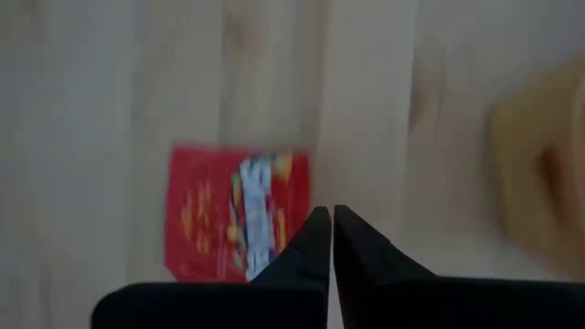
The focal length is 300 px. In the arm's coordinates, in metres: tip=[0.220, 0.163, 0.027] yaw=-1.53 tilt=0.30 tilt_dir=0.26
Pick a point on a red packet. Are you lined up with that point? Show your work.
Red packet: pixel (226, 182)
Going straight down, the gripper lands at: (322, 199)
Gap right in the picture: about -0.045 m
Gap up in the picture: about 0.009 m
Picture right, in the arm's axes = (cos(yaw), sin(yaw)) = (cos(-1.53), sin(-1.53)) = (0.041, -0.999)
Picture up, in the arm's axes = (-sin(yaw), cos(yaw)) = (0.999, 0.041)
Move = gap right * picture right + gap up * picture up = -0.045 * (0.041, -0.999) + 0.009 * (0.999, 0.041) = (0.007, 0.045) m
New position = tip + move = (0.220, 0.163) + (0.007, 0.045) = (0.227, 0.208) m
Distance to move = sqrt(0.007^2 + 0.045^2) = 0.046 m
Lined up (within 0.02 m)? 0.046 >= 0.02, so no
